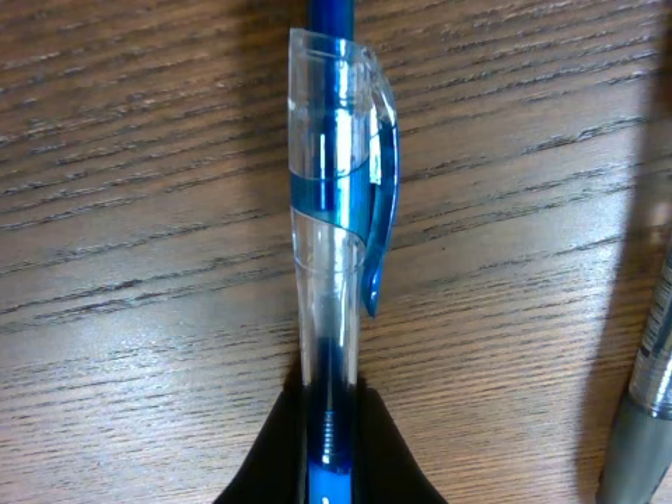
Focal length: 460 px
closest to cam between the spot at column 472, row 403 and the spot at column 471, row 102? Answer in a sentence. Of the spot at column 472, row 403 and the spot at column 471, row 102, nearest the camera position is the spot at column 471, row 102.
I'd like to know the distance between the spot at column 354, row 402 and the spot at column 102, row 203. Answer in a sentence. The actual distance between the spot at column 354, row 402 and the spot at column 102, row 203 is close to 59 mm.
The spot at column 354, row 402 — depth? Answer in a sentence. The spot at column 354, row 402 appears at a camera distance of 91 mm.
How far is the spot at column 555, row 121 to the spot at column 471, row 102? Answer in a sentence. The vector from the spot at column 555, row 121 to the spot at column 471, row 102 has a length of 14 mm.
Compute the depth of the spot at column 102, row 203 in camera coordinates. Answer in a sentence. The camera sees the spot at column 102, row 203 at a depth of 75 mm.
